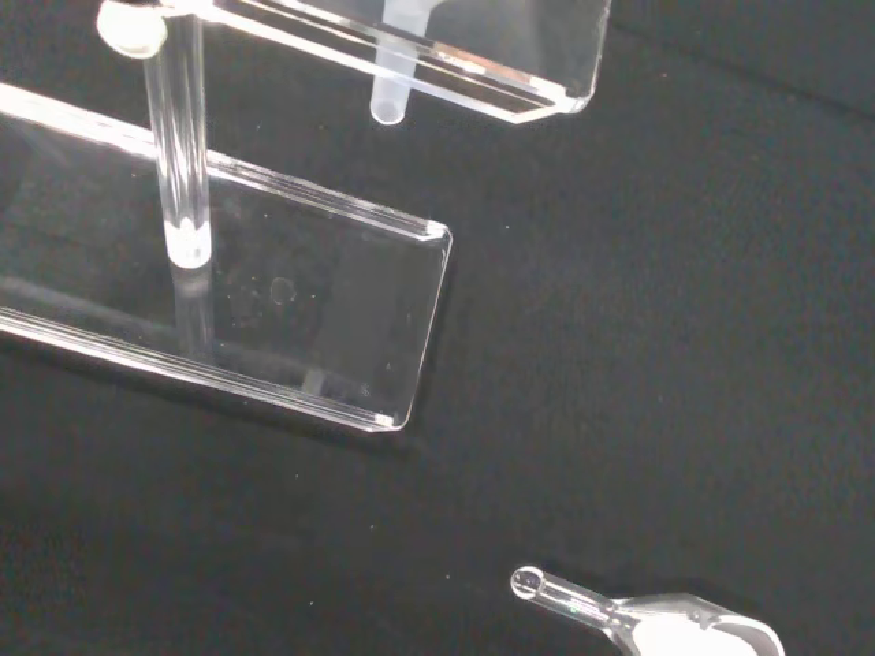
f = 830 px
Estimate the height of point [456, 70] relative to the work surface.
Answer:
0.184 m
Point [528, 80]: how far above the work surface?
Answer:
0.186 m
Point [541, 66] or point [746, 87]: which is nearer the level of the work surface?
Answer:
Point [746, 87]
